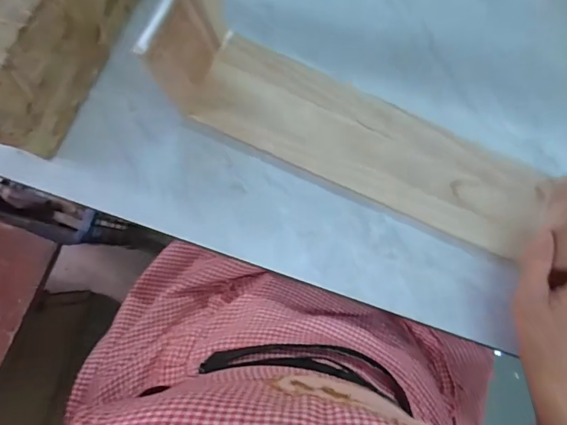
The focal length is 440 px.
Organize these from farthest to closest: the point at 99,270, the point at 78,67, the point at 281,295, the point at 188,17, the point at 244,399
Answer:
the point at 99,270 > the point at 281,295 > the point at 78,67 > the point at 188,17 > the point at 244,399

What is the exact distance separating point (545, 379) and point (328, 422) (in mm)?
210

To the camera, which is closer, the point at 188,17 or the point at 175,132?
the point at 188,17

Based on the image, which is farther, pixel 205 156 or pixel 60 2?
pixel 205 156

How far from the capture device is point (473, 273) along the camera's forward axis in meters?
0.369

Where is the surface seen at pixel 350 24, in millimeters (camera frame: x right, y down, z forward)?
(63, -174, 404)

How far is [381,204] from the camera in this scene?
38.6 centimetres

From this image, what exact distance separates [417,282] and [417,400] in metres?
0.105

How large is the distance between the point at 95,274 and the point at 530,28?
1.031 meters

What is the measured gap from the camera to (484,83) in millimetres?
393

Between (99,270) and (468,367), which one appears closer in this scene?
(468,367)

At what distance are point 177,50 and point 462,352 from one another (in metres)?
0.390

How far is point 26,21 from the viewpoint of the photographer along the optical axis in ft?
1.016

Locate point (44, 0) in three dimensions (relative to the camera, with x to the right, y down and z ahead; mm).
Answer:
(-157, -141, 314)

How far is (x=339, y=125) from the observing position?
0.388 meters

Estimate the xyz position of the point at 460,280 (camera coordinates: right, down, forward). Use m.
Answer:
(0.156, 0.060, 0.372)

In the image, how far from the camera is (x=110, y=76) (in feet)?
1.339

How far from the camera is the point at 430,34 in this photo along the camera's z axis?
1.323ft

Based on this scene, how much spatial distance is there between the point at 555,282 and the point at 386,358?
156 millimetres

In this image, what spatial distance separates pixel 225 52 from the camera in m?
0.404

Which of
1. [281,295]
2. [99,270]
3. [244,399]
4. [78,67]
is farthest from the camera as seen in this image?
[99,270]

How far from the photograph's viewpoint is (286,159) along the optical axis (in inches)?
15.43

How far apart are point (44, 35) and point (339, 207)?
25.0cm
